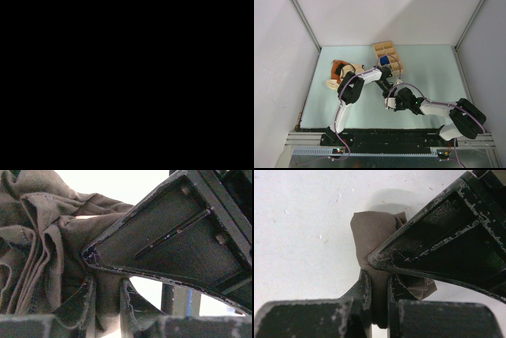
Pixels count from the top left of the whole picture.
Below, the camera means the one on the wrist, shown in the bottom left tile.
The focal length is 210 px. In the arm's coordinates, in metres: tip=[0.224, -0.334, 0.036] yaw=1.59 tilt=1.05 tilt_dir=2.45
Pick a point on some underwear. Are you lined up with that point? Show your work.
Underwear: pixel (11, 228)
Spot straight below the gripper: (82, 273)
Gap right in the picture ≈ -0.061 m
Gap up in the picture ≈ 0.038 m
Picture right, in the arm's axes = (cos(yaw), sin(yaw)) = (cos(1.59), sin(1.59)) = (-0.019, 1.000)
Picture up, in the arm's axes = (-sin(yaw), cos(yaw)) = (-1.000, -0.019)
Move = gap right × picture right + gap up × picture up = -0.061 × (-0.019, 1.000) + 0.038 × (-1.000, -0.019) = (-0.037, -0.062) m
Goal = tip + move = (0.224, -0.334) + (-0.037, -0.062) = (0.187, -0.396) m
Length of the move = √((-0.037)² + (-0.062)²) = 0.072 m
Lined up (within 0.02 m)? 0.072 ≥ 0.02, so no
